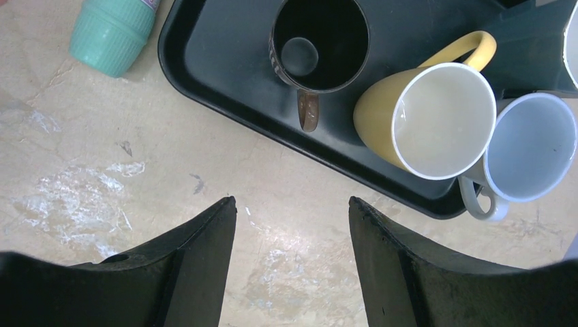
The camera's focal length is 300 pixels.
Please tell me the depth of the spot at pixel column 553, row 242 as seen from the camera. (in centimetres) approx. 38.4 centimetres
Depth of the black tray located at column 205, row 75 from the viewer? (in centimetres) approx. 26.2 centimetres
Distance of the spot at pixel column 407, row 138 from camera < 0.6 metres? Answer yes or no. yes
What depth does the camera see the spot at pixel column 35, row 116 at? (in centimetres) approx. 24.7 centimetres
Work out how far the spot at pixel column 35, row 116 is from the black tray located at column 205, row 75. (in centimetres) approx. 14.6 centimetres
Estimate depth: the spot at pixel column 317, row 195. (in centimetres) approx. 30.9 centimetres
